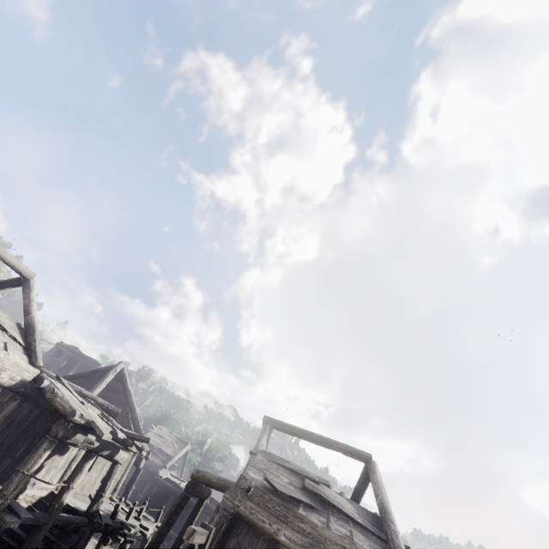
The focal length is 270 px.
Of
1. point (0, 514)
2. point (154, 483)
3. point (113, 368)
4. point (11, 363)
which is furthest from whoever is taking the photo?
point (154, 483)

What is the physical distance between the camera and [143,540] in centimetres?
1518

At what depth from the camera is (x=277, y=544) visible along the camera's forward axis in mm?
7133

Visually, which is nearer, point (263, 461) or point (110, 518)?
point (263, 461)

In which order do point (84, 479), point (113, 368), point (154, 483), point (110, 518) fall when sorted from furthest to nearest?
point (154, 483), point (113, 368), point (84, 479), point (110, 518)

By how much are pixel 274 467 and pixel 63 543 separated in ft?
26.0

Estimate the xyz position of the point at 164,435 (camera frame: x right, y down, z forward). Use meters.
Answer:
(-12.42, 18.12, 30.92)

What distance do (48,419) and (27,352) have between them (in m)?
2.76

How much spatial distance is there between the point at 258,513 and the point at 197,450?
3631 cm

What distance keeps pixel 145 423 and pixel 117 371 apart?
32.7 meters

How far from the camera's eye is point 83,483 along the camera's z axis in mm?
12922

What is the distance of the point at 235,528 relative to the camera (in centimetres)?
734

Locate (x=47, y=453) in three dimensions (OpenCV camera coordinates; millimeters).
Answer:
(-6813, 5370, 8242)

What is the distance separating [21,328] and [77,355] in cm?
2881

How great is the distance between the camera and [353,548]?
717cm

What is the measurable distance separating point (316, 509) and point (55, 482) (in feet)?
35.8

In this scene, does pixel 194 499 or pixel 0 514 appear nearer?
pixel 0 514

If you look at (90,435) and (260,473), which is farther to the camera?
(90,435)

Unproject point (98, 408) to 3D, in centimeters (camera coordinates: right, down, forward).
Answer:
(-738, 562, 1148)

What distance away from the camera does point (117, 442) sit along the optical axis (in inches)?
432

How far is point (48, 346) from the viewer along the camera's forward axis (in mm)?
50312

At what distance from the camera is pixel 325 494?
8.70 meters

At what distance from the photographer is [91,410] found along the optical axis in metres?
10.2
